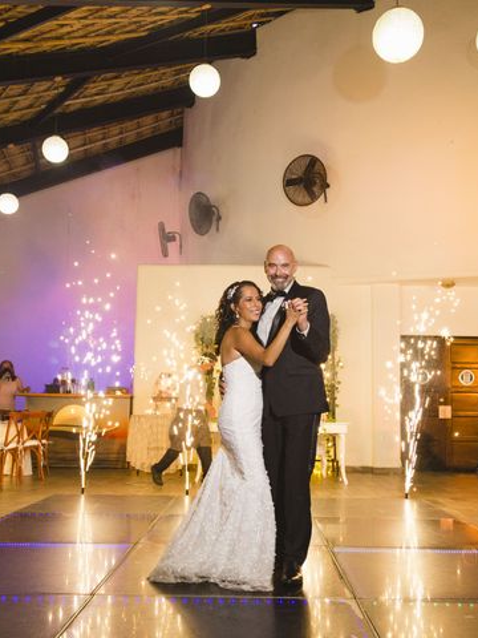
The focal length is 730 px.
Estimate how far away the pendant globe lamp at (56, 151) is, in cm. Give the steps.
Endpoints: (55, 134), (55, 164)
True span ≈ 33.4 cm
Span in pixels = 164 − 134 = 30 px
Depth = focal length × true span ÷ span in pixels = 730 × 33.4 ÷ 30 = 812.7 cm
